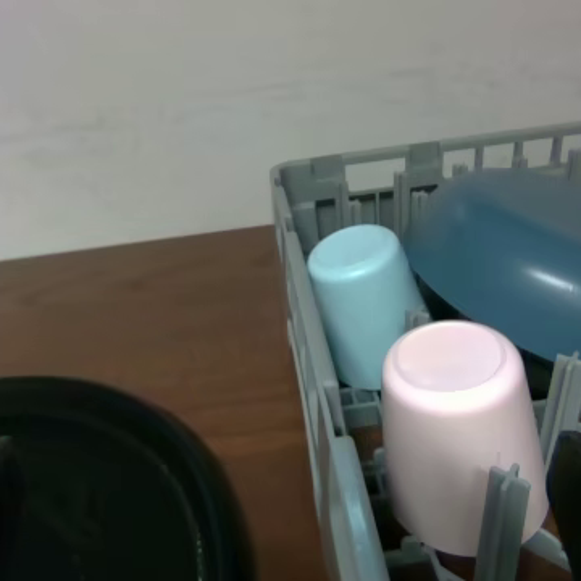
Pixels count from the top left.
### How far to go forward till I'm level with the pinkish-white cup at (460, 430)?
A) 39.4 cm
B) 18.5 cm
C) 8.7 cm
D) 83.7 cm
C

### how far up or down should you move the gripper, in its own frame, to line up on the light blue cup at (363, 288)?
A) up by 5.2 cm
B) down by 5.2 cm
B

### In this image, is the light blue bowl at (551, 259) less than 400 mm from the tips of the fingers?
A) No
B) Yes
B

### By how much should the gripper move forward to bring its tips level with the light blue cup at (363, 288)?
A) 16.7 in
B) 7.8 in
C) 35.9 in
B

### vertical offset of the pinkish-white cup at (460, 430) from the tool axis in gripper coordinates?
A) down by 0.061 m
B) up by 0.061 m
A

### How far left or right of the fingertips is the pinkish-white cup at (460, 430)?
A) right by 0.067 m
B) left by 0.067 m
A

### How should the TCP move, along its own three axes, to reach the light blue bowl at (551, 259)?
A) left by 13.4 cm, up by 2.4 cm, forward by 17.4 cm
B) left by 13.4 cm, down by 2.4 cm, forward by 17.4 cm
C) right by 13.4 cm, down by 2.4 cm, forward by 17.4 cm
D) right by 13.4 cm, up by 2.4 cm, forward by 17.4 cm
C

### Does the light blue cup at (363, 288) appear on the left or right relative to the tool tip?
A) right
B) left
A

